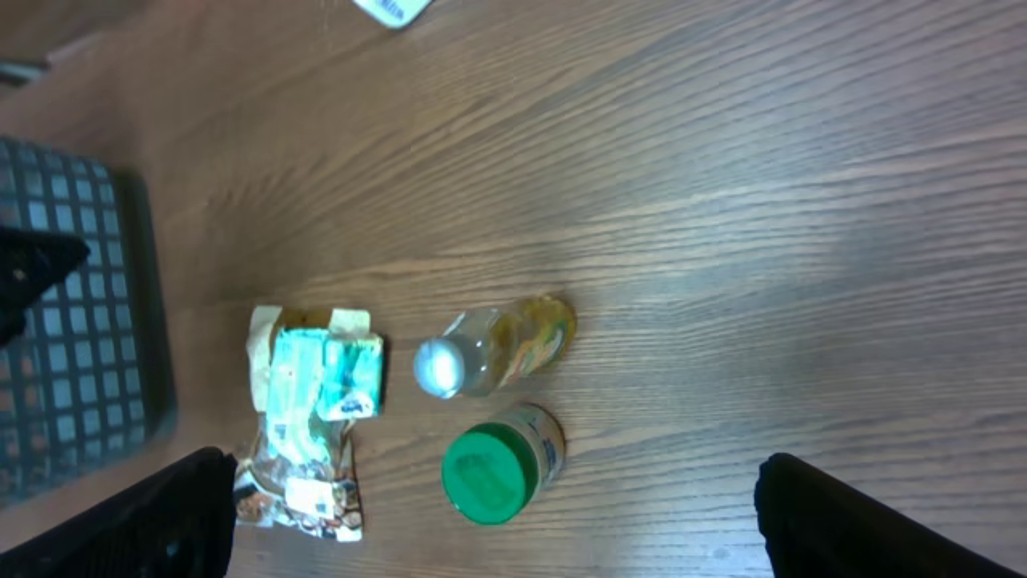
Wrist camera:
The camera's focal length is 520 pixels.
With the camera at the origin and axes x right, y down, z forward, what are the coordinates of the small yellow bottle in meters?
-0.001, 0.031, 0.303

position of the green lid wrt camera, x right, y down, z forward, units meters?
-0.013, 0.123, 0.352

